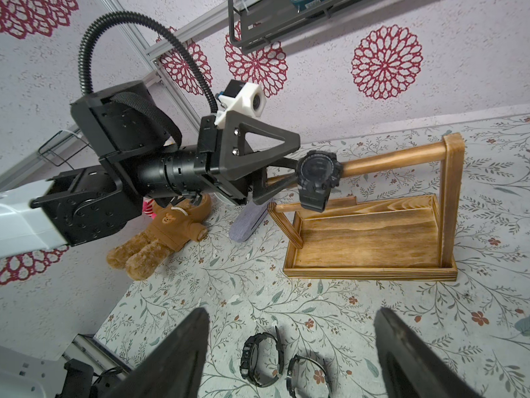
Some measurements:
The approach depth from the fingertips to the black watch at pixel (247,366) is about 13.9 cm.
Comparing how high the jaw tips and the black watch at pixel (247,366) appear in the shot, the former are higher.
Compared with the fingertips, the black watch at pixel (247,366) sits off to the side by 7.4 cm left.
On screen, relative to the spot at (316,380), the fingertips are higher.
